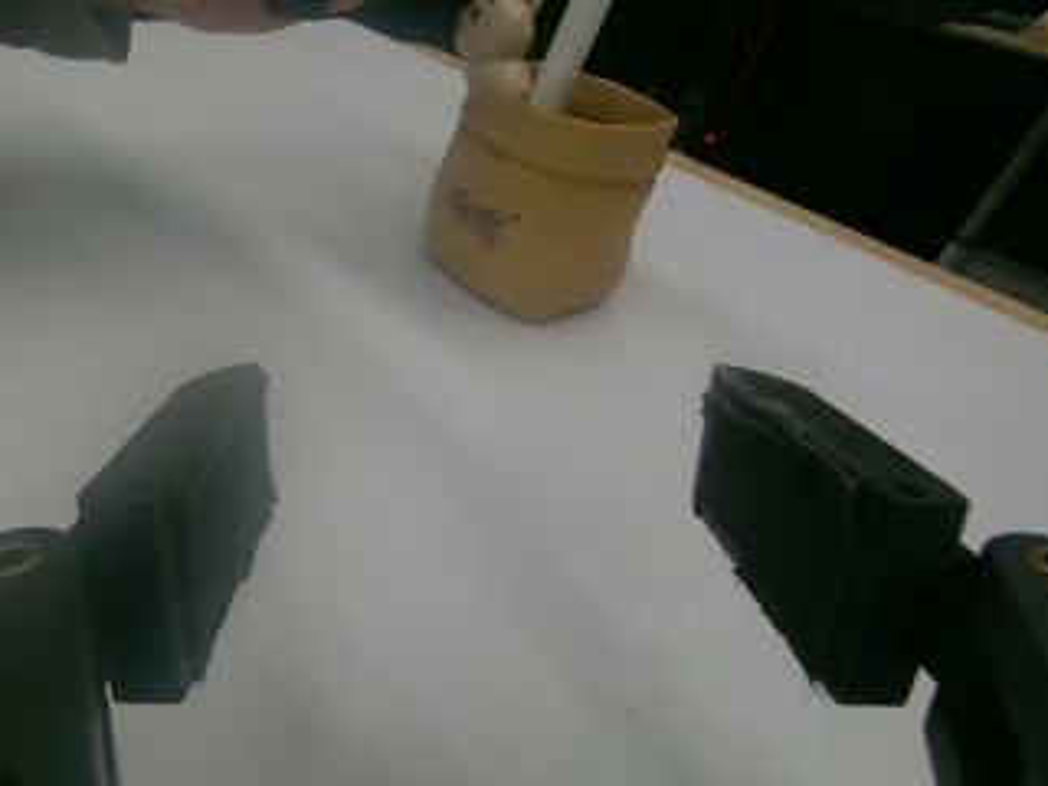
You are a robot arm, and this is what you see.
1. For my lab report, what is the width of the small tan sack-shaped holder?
approx. 7.5 cm
